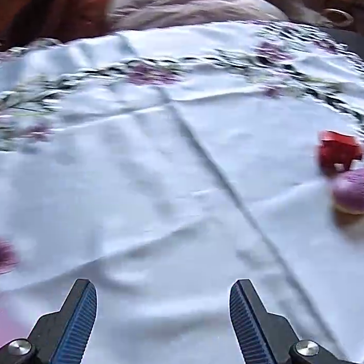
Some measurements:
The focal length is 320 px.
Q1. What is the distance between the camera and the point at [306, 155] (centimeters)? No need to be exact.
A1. about 29 cm

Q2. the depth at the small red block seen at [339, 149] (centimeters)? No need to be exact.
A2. about 27 cm

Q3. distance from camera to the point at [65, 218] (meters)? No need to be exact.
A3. about 0.21 m

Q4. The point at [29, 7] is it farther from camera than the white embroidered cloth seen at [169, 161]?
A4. yes

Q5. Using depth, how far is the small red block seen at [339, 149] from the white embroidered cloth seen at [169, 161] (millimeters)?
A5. about 156 mm

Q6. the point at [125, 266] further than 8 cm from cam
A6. yes

